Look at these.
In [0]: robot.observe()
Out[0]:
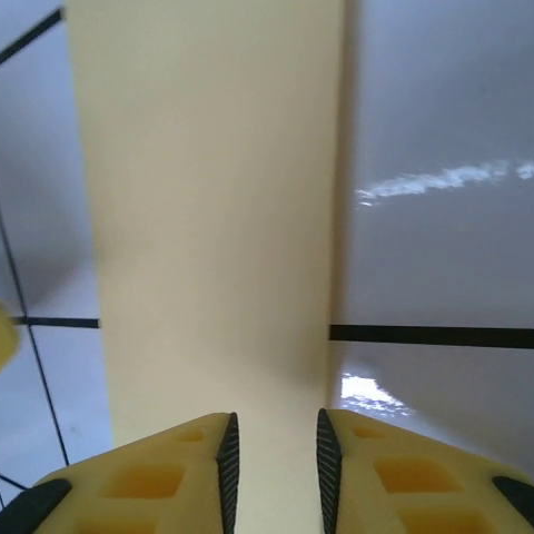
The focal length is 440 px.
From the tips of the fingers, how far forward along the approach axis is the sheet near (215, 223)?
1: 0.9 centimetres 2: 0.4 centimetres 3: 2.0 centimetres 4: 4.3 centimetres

4

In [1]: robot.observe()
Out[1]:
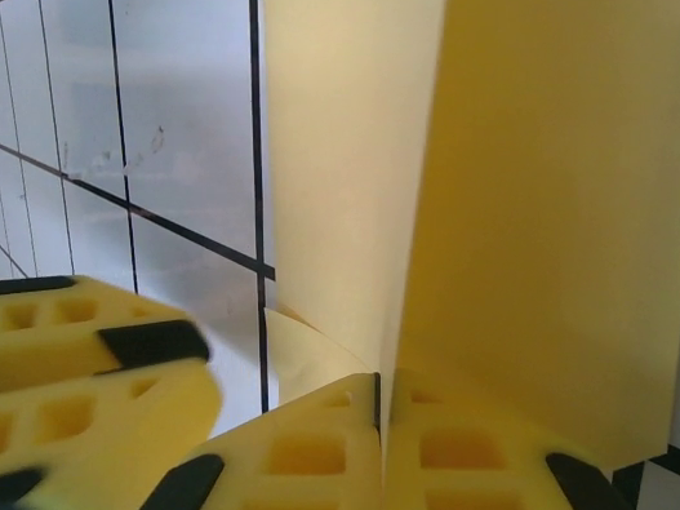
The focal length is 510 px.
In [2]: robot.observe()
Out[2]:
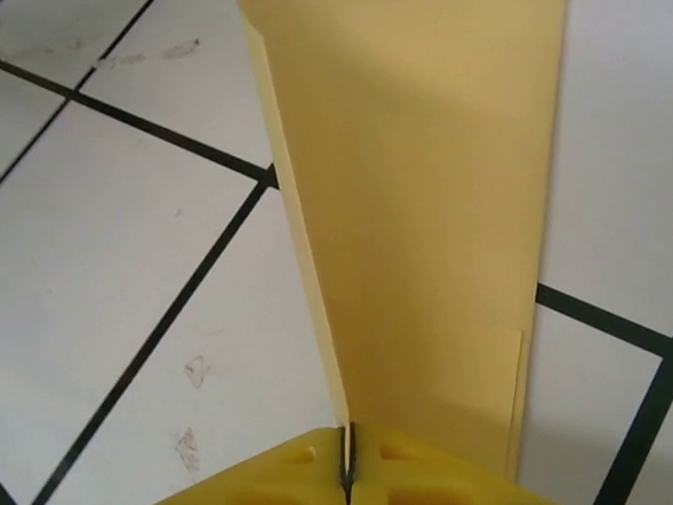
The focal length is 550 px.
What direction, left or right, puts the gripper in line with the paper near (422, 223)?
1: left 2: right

2

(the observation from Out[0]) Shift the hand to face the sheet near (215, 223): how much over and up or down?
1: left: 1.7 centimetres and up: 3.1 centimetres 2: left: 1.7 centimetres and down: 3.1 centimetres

1

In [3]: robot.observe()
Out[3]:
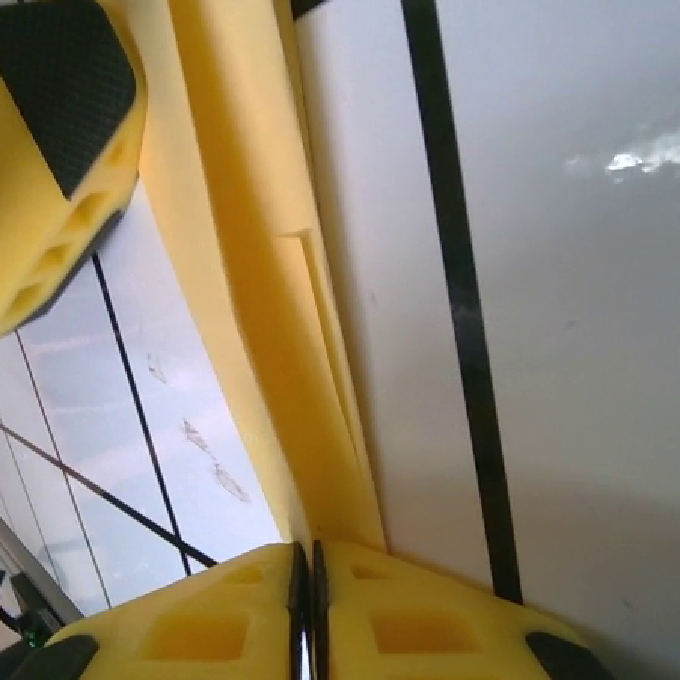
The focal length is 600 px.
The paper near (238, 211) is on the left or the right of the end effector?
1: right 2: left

2

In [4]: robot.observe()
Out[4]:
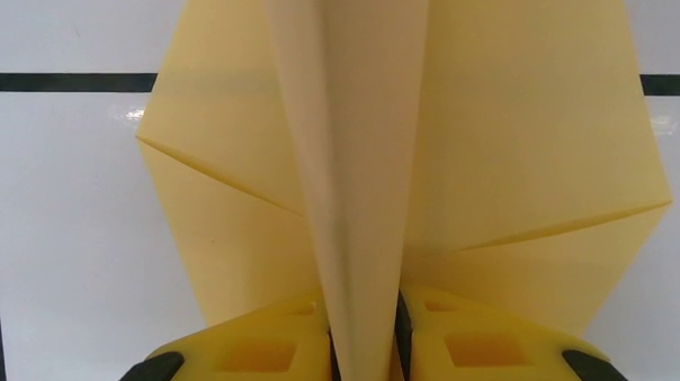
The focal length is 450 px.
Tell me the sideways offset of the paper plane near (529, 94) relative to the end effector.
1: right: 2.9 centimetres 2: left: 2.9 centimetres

1

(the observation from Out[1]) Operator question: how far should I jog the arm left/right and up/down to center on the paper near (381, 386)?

left: 0.0 centimetres and up: 1.0 centimetres

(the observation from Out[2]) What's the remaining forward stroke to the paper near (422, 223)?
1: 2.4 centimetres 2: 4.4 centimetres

2

